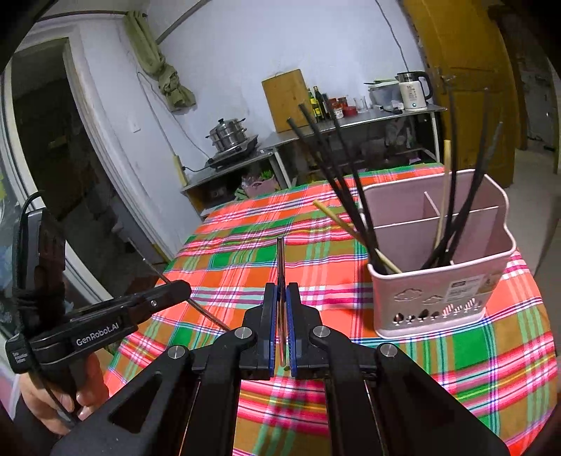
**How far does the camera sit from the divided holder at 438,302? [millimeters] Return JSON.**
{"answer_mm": 151}

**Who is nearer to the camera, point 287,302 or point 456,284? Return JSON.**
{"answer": "point 287,302"}

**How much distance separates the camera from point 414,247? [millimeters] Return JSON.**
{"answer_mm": 174}

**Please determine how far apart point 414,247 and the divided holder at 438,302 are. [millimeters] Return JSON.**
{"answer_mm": 59}

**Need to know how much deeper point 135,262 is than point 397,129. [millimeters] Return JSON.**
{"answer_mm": 1100}

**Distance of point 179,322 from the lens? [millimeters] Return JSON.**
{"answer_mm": 340}

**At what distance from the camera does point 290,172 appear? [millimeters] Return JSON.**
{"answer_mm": 1409}

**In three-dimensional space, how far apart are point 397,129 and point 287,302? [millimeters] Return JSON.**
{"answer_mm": 1582}

